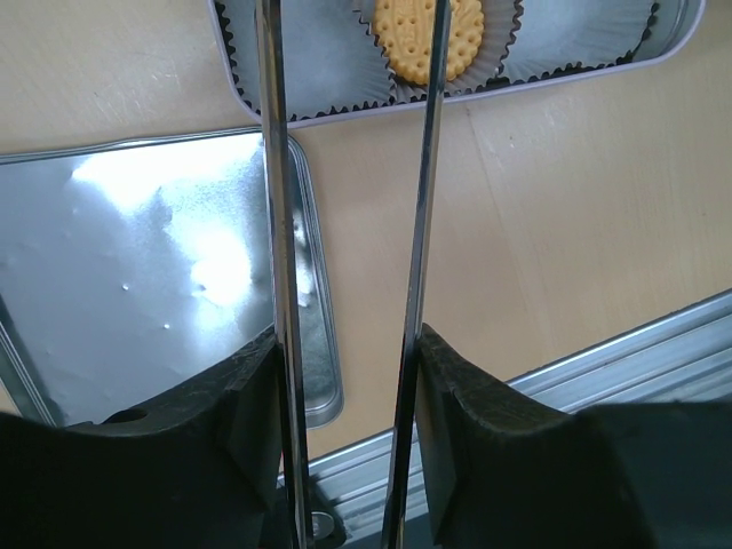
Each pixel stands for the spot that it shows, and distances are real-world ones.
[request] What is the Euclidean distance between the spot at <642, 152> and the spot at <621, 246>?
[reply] About 58 mm.
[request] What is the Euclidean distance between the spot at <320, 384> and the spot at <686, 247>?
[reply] About 252 mm.
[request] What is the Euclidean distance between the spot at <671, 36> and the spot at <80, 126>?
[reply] About 263 mm.
